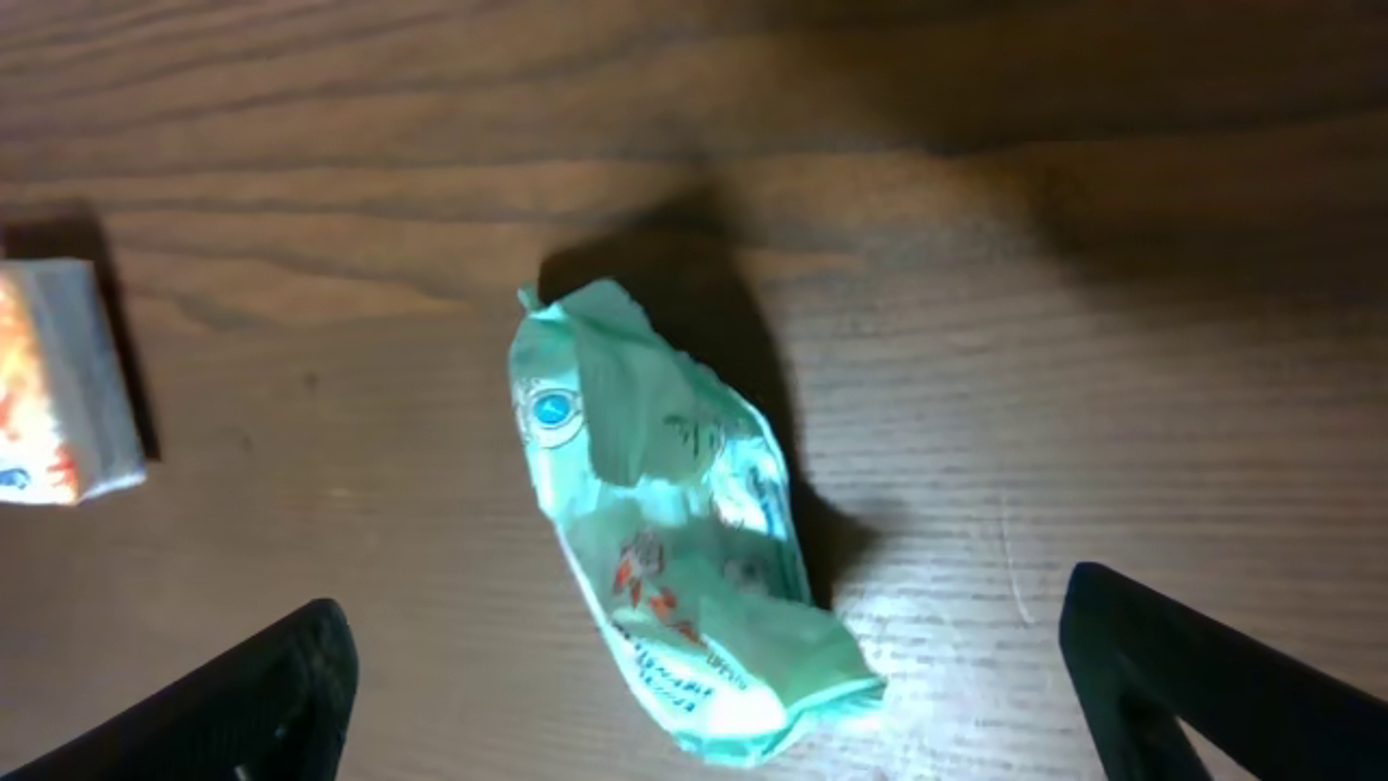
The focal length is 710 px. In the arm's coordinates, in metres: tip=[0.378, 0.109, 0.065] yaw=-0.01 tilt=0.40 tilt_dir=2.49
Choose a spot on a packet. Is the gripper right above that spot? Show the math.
Packet: pixel (675, 545)
Spot straight below the gripper: (783, 494)
Offset right in the image ≈ -0.019 m
Offset up in the image ≈ -0.007 m
Image right, in the arm's axes = (cos(yaw), sin(yaw)) = (cos(-0.01), sin(-0.01)) = (1.000, -0.010)
Image up, in the arm's axes = (-sin(yaw), cos(yaw)) = (0.010, 1.000)
Move = offset right × image right + offset up × image up = -0.019 × (1.000, -0.010) + (-0.007) × (0.010, 1.000) = (-0.019, -0.007) m
Target = tip + move = (0.378, 0.109) + (-0.019, -0.007) = (0.359, 0.102) m
Distance to move = √((-0.019)² + (-0.007)²) = 0.02025 m
Lined up (within 0.02 m)? 0.02025 ≥ 0.02, so no
